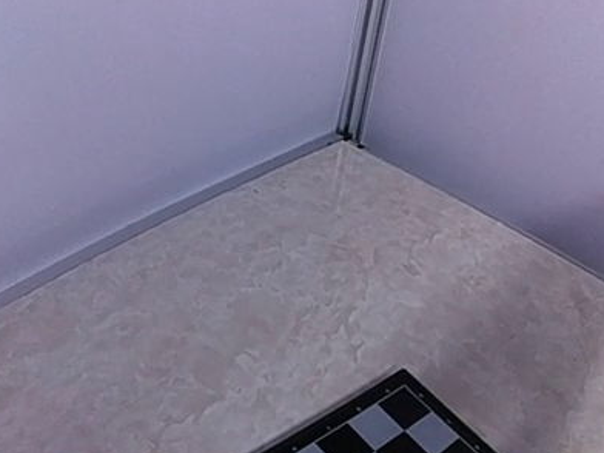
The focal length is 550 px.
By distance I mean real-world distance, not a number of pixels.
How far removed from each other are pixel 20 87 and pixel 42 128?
5.0 cm

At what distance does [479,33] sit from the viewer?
0.676 metres

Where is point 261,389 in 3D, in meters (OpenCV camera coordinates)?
(-0.034, 0.131, 0.429)

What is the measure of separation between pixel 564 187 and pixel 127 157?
556mm

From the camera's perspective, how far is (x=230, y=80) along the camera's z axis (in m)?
0.632

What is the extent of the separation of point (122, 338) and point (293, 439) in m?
0.180

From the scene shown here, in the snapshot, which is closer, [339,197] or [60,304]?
[60,304]

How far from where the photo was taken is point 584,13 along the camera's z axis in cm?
56.9

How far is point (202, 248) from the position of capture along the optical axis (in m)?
0.566

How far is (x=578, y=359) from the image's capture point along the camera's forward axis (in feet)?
1.603

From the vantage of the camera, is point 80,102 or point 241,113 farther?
point 241,113

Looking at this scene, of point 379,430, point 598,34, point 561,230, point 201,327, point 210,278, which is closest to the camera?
point 379,430

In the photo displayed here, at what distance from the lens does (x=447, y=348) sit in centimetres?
48.7

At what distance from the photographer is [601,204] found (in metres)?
0.651

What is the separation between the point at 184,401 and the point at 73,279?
0.602 feet

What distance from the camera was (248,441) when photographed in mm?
387

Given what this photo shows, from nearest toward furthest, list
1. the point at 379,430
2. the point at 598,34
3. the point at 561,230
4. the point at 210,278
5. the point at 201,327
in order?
1. the point at 379,430
2. the point at 201,327
3. the point at 210,278
4. the point at 598,34
5. the point at 561,230

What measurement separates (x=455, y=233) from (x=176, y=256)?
1.084ft

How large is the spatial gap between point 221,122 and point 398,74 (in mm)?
293

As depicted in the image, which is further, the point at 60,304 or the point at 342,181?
the point at 342,181

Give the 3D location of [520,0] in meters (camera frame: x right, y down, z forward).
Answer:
(0.272, -0.295, 0.620)

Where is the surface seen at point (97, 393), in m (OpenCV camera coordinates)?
(-0.166, 0.131, 0.404)

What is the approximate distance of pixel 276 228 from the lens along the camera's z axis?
2.002ft
